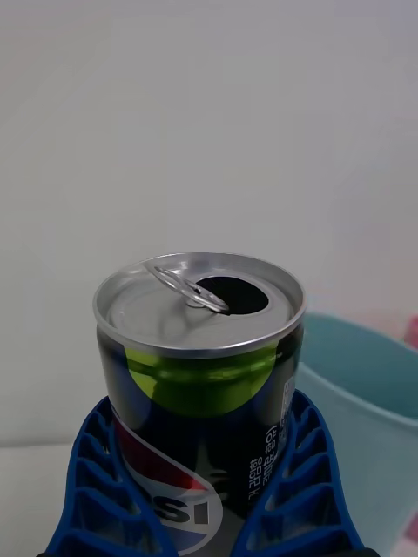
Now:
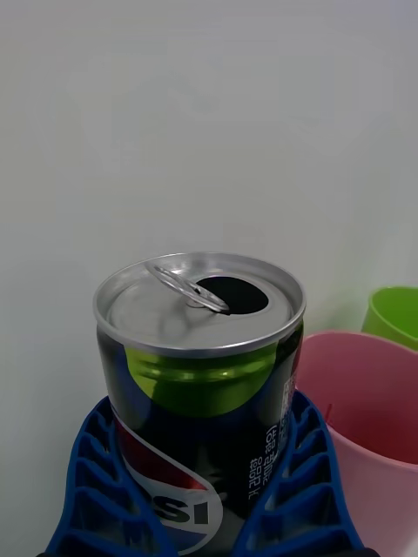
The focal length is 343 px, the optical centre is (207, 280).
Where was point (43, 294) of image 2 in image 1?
[290, 204]
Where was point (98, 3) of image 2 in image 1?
[369, 72]
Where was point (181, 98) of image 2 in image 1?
[390, 124]
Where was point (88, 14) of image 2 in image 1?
[363, 75]
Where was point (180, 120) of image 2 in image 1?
[386, 136]
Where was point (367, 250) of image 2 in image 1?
out of view
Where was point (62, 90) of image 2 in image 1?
[340, 105]
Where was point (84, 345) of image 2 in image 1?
[293, 246]
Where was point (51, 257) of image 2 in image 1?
[302, 185]
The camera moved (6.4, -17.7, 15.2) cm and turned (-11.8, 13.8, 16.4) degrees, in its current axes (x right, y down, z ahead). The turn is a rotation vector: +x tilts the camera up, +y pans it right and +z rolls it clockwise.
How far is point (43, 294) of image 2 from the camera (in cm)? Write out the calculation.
Match in image 1: (290, 204)
Lens distortion: small
Corrected for the turn = (290, 204) rotated by (11.8, -13.8, -16.4) degrees = (173, 118)
Shift in y = 118 - 294 = -176 px
Pixels from centre = 118 - 280 = -162 px
Depth = (focal length * move down - pixels from centre * move ahead) / shift = (343 * (-17.7) - (-162) * 15.2) / (-176) = (-6071.1 - (-2462.4)) / (-176) = -3608.7 / (-176) = 20.5 cm
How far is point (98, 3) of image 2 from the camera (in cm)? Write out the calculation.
Match in image 1: (369, 72)
Lens distortion: small
Corrected for the turn = (369, 72) rotated by (11.8, -13.8, -16.4) degrees = (216, -53)
Shift in x = 216 - 98 = 118 px
Pixels from centre = 216 - 207 = 9 px
Depth = (focal length * move right - pixels from centre * move ahead) / shift = (343 * 6.4 - 9 * 15.2) / 118 = (2195.2 - 136.8) / 118 = 2058.4 / 118 = 17.4 cm
